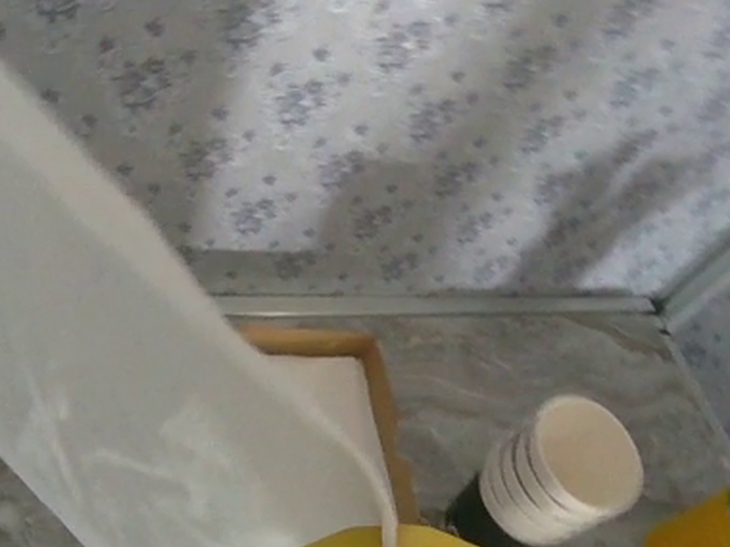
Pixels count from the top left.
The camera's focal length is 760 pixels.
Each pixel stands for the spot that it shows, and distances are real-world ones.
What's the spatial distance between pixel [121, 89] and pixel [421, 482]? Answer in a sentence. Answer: Measured in 3D, the distance from pixel [121, 89] to pixel [421, 482] is 415 mm.
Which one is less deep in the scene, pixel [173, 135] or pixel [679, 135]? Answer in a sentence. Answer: Checking pixel [173, 135] against pixel [679, 135], the one with less depth is pixel [173, 135].
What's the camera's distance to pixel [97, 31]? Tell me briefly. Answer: The camera sees pixel [97, 31] at a depth of 482 mm.
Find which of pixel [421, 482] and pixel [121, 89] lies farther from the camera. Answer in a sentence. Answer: In this photo, of pixel [421, 482] and pixel [121, 89], the more distant one is pixel [421, 482].
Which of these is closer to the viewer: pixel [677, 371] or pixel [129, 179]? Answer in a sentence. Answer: The nearer to the camera, of pixel [677, 371] and pixel [129, 179], is pixel [129, 179].
